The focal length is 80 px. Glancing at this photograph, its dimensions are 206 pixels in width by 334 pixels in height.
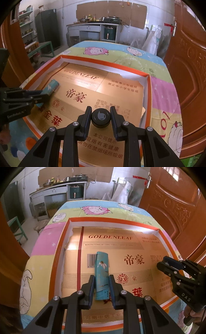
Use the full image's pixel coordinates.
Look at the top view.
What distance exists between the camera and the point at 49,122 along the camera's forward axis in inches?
4.86

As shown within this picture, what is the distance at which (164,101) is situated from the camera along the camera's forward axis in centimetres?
16.3

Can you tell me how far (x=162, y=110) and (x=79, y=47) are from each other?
0.457 meters

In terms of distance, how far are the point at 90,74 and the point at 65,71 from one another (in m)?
0.079

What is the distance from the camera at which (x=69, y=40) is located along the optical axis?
67.83 inches

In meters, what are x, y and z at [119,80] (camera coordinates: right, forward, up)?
(0.046, 0.199, 0.019)

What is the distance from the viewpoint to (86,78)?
0.665 feet

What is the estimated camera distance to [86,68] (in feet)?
0.763

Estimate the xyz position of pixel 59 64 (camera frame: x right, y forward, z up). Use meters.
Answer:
(-0.154, 0.251, 0.087)

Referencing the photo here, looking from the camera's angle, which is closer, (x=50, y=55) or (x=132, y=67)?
(x=132, y=67)

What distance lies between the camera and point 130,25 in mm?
1282

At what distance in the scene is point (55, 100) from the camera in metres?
0.156

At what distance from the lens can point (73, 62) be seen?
9.78 inches

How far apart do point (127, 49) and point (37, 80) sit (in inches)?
16.78

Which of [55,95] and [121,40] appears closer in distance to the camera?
[55,95]

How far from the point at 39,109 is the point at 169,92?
365 millimetres
